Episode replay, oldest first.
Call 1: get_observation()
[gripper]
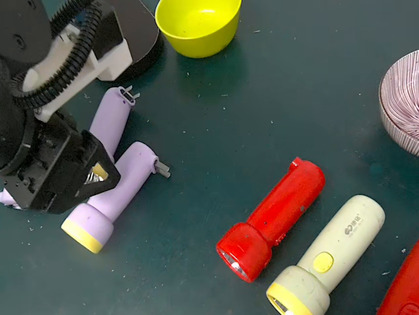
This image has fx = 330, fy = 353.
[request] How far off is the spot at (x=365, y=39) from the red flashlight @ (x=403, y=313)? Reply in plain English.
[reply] Straight line: 31.5 cm.
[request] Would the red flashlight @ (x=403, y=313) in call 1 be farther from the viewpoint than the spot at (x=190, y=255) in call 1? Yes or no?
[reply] no
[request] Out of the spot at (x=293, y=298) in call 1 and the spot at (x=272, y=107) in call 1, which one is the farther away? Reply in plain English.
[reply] Looks like the spot at (x=272, y=107) in call 1.
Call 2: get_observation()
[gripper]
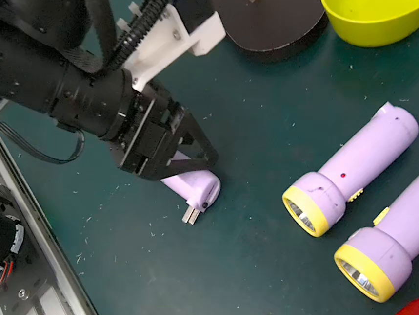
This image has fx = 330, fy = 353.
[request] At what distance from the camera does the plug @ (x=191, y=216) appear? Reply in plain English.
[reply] It's about 33.8 cm away.
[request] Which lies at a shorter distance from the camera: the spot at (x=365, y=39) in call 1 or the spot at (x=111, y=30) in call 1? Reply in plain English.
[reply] The nearer one is the spot at (x=111, y=30) in call 1.
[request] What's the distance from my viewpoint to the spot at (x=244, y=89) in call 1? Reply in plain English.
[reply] Maybe 42.6 cm.
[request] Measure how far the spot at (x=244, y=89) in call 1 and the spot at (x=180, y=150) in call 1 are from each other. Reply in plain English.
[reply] approx 10.9 cm
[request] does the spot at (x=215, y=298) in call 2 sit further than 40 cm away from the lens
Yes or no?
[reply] no
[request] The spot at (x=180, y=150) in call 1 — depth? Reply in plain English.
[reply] About 39.5 cm.
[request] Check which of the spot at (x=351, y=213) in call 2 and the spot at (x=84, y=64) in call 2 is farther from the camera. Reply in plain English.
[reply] I'd go with the spot at (x=351, y=213) in call 2.
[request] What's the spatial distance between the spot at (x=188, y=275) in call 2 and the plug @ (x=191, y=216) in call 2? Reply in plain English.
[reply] roughly 5.7 cm
